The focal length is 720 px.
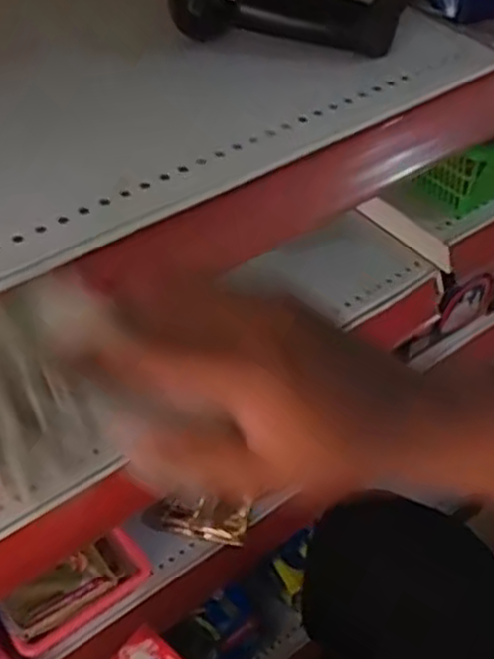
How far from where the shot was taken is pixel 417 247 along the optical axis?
674 mm

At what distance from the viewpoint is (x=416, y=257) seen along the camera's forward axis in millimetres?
675

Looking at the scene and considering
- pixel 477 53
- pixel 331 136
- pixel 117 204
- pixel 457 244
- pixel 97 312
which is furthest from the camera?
pixel 457 244

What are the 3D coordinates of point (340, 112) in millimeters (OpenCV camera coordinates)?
(59, -137, 463)

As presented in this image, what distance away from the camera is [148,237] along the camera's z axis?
39.5cm

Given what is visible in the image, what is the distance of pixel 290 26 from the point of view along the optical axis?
1.625 ft

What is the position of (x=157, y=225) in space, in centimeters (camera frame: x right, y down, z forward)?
(-4.9, -5.7, 40.0)

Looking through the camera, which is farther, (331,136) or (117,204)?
(331,136)

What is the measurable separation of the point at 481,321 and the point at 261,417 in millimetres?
601

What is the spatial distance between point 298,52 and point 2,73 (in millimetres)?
313

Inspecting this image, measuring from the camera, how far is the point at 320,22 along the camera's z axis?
0.491m

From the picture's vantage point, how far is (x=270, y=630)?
37.15 inches

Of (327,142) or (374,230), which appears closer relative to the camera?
(327,142)

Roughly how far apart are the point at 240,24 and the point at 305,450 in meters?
0.323

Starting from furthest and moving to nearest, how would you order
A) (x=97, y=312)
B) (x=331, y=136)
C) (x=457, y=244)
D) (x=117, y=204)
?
1. (x=457, y=244)
2. (x=331, y=136)
3. (x=117, y=204)
4. (x=97, y=312)

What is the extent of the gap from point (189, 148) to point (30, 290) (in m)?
0.162

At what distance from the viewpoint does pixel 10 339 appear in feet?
0.933

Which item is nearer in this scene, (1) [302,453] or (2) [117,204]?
(1) [302,453]

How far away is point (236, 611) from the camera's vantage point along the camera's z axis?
93.1 centimetres

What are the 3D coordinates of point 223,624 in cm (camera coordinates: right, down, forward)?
(-3.1, 38.5, 92.5)

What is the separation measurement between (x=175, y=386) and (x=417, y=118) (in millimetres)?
295

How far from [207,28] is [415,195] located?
0.257 metres

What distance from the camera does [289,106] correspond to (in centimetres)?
45.3
